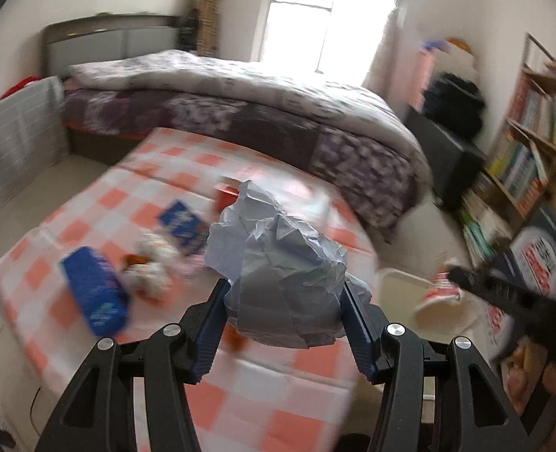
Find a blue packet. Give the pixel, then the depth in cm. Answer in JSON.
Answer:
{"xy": [183, 225], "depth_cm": 34.9}

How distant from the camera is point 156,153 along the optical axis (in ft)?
1.761

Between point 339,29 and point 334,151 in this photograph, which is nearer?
point 334,151

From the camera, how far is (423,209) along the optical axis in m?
1.083

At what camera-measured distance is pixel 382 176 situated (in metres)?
0.559

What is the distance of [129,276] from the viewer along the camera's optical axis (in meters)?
0.263

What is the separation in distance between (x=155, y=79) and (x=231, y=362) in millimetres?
990

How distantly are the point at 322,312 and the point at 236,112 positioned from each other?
0.660 m

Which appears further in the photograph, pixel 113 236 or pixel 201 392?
pixel 113 236

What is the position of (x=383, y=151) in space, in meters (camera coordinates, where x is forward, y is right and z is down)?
(0.573, 0.281, -0.200)

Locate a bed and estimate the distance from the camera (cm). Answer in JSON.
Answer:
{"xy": [250, 97], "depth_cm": 66.0}

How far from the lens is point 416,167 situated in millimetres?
600

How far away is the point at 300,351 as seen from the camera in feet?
0.856

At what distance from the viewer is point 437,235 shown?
94.4 centimetres

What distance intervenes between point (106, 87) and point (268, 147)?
943 mm

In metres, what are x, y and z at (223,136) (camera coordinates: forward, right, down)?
(0.631, -0.155, -0.252)

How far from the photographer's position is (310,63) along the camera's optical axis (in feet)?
7.048

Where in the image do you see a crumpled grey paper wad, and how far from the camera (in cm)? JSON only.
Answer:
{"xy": [278, 263], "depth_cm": 10.1}

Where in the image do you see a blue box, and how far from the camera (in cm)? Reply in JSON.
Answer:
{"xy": [96, 292], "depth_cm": 22.3}

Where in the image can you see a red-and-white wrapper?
[440, 294]

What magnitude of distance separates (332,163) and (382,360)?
57.7 centimetres

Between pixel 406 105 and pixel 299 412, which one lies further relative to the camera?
pixel 406 105

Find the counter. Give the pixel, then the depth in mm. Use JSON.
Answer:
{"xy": [281, 406], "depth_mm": 207}
